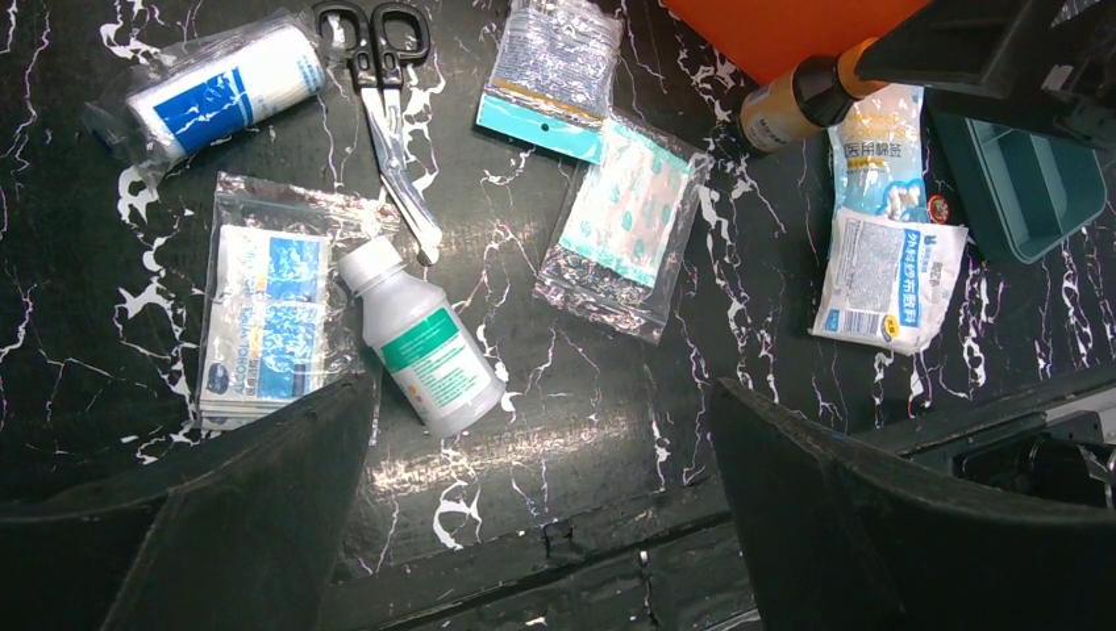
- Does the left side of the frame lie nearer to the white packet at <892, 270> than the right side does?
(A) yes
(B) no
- B
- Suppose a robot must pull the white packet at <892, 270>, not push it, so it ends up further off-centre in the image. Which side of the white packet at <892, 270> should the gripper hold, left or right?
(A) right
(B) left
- A
